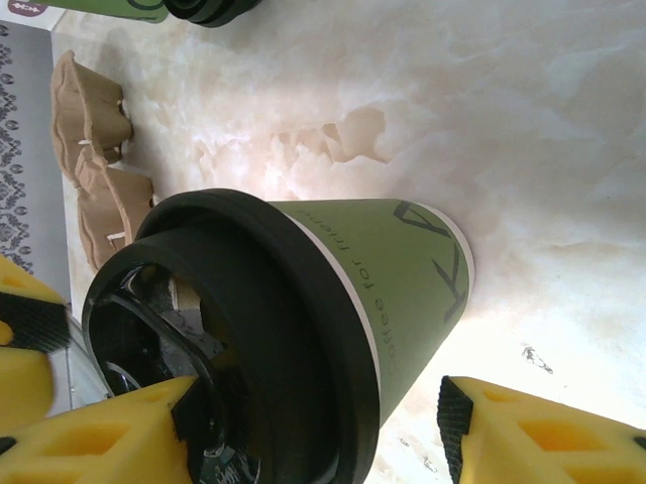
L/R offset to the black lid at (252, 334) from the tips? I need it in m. left by 0.014 metres
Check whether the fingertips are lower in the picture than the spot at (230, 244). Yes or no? yes
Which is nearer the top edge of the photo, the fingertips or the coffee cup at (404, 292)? the coffee cup at (404, 292)
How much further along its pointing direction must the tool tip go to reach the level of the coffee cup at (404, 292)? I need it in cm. about 2.0 centimetres
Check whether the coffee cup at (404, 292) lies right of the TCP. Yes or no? yes
